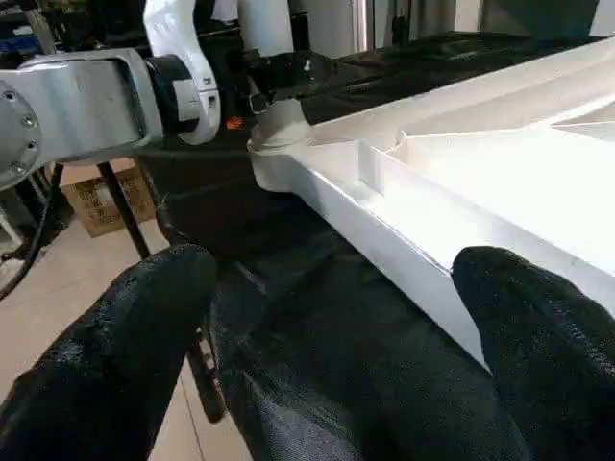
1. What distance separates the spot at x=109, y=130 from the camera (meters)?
0.194
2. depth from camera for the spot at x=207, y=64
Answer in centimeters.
21.3
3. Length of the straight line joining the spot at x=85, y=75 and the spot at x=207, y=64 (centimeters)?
6.2
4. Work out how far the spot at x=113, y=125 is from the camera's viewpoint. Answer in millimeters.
196
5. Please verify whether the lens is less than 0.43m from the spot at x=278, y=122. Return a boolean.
true
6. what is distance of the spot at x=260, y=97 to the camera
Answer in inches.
9.3
